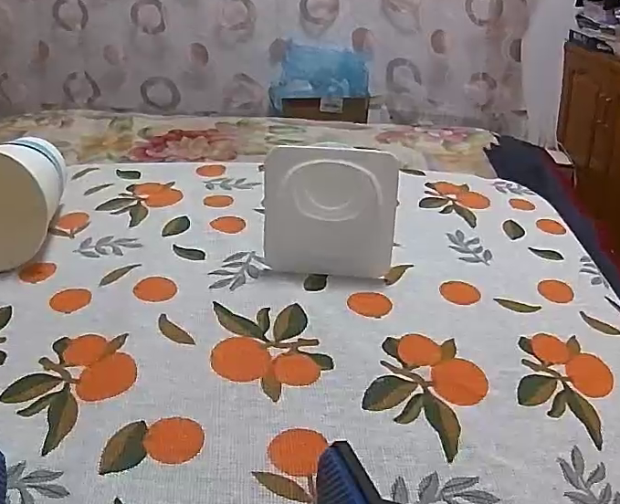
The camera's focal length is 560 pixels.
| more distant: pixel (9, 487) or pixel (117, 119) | pixel (117, 119) |
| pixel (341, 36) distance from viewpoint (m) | 2.03 |
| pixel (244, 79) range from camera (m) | 2.11 |
